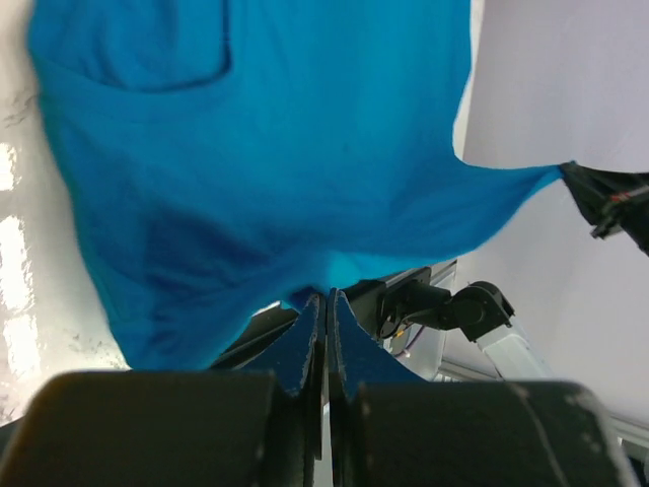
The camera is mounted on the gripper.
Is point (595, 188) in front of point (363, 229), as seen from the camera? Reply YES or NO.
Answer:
NO.
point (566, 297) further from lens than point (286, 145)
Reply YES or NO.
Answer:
YES.
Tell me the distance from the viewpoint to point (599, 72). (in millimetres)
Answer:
Approximately 694 mm.
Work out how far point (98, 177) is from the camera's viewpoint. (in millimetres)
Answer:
Approximately 195 mm.
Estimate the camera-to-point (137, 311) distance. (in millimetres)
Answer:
Approximately 220 mm.
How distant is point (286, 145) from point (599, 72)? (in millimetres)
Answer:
Approximately 673 mm.
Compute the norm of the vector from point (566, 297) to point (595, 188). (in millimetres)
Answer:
Approximately 377 mm.
